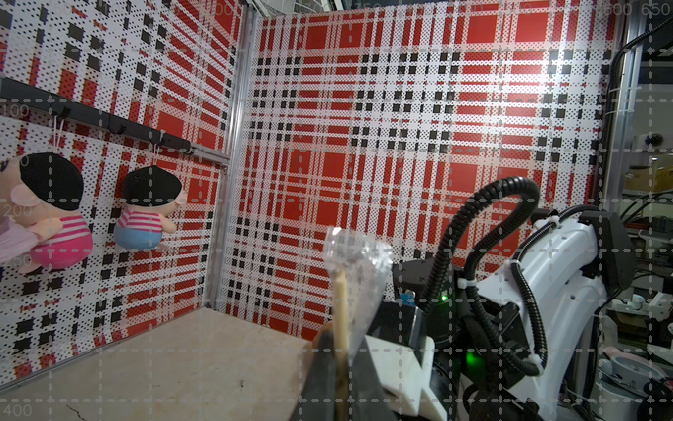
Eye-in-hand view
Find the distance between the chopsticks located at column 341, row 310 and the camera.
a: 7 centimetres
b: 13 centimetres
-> a
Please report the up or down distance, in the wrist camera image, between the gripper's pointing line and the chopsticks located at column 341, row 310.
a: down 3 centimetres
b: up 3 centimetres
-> b
